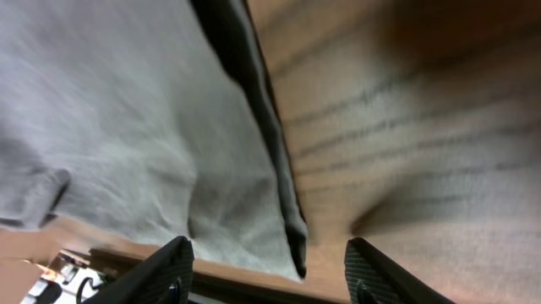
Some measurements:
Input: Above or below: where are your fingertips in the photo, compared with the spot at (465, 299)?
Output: above
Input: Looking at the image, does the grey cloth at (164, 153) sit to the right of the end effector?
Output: no
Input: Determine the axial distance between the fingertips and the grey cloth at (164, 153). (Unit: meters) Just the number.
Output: 0.023
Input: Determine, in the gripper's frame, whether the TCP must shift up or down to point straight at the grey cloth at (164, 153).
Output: up
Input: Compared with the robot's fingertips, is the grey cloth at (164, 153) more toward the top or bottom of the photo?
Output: top
